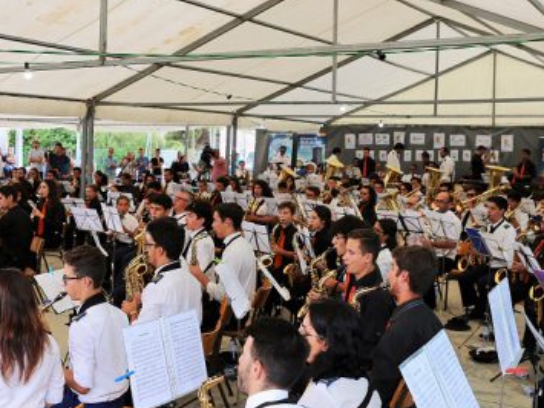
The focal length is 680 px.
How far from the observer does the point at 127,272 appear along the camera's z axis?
20.0ft

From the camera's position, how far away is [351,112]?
74.1 ft

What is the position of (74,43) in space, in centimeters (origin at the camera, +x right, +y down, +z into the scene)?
(-333, -270, 1119)

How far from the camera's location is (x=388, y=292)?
4742 mm

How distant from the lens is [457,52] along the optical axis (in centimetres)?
1883

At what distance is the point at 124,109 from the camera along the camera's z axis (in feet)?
52.2

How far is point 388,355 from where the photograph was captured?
3870 mm

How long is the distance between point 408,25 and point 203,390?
14016mm

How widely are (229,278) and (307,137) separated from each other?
64.9ft

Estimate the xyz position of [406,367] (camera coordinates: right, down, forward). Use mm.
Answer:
(464, 564, 2410)

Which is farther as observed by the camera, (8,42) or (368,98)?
(368,98)

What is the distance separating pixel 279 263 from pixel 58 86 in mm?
7981

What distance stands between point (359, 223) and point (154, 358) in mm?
3025

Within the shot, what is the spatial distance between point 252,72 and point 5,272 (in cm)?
1287

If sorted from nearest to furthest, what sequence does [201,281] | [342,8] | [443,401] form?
[443,401], [201,281], [342,8]

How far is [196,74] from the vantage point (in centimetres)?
1495

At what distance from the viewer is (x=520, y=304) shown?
941 centimetres

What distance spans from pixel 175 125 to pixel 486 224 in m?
11.4

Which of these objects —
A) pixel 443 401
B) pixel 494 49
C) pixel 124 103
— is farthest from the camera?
pixel 494 49

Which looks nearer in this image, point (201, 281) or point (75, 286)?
point (75, 286)

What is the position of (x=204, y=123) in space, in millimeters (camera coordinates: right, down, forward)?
(-1992, -2367, 19796)

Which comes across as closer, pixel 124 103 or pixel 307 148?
pixel 124 103

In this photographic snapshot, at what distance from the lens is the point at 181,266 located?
185 inches
